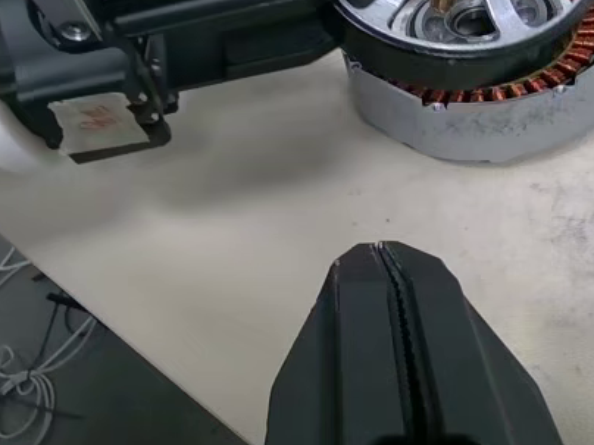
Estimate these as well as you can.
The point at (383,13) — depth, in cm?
16.6
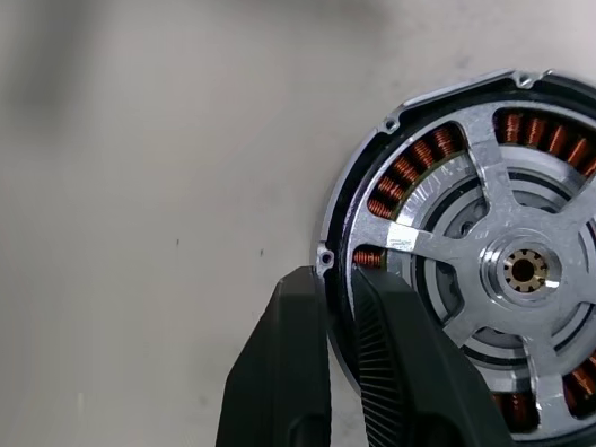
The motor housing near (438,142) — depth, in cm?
11.6
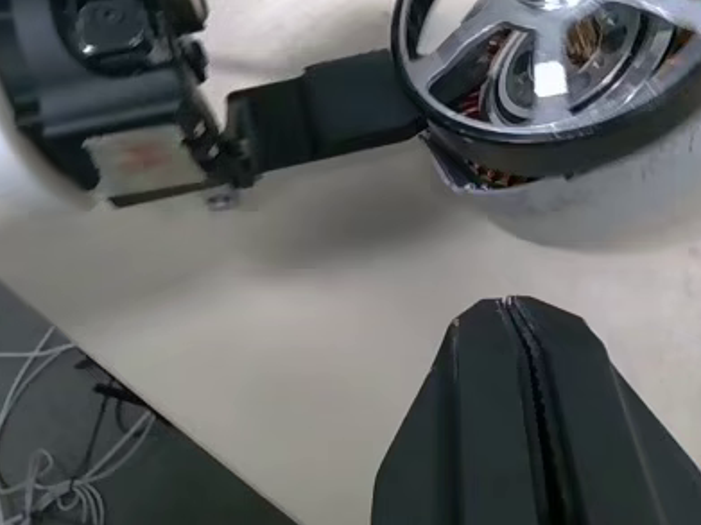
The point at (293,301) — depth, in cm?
20.7
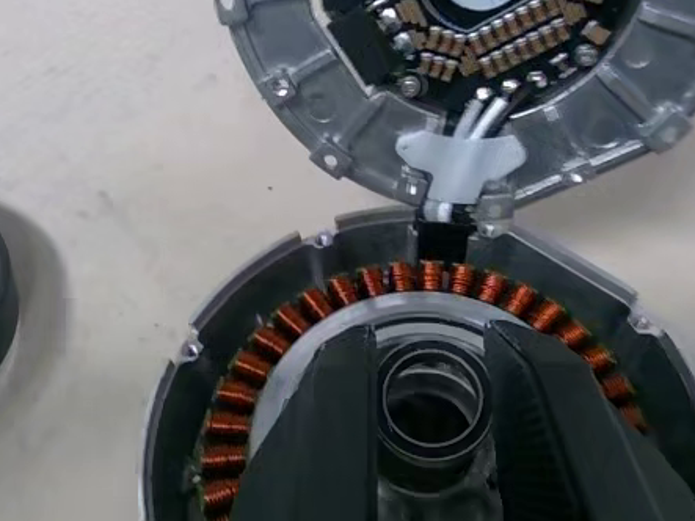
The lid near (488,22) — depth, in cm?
11.3
